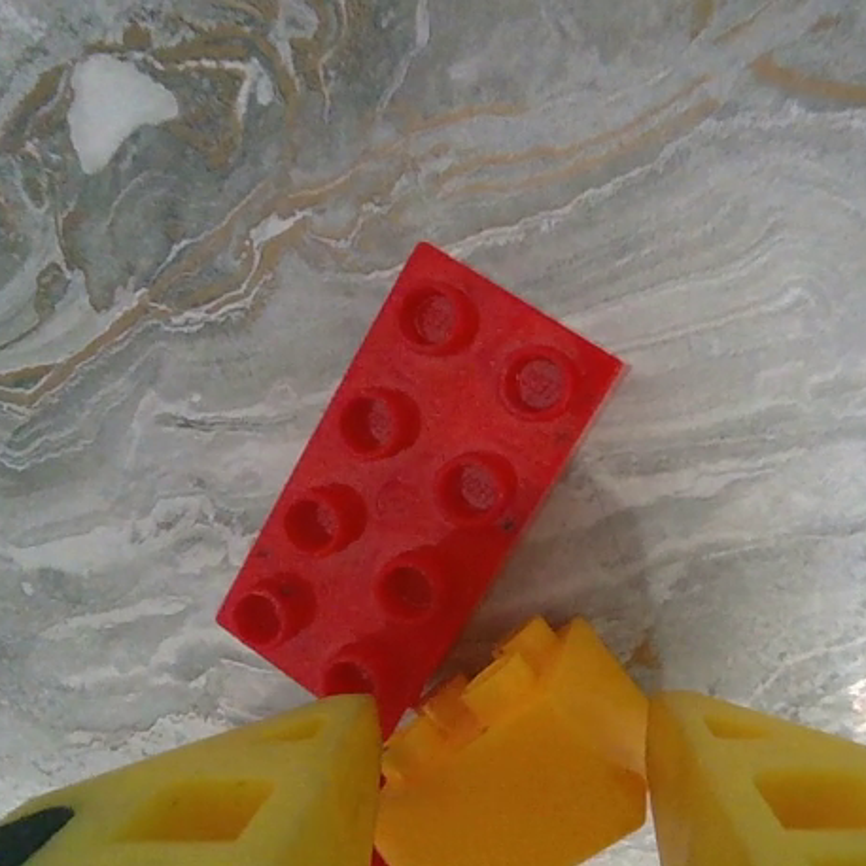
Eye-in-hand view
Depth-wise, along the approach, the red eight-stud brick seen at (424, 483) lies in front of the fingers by 2 centimetres.
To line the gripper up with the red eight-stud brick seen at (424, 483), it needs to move 1 centimetre to the left.
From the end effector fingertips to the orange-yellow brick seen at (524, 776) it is 1 centimetre.
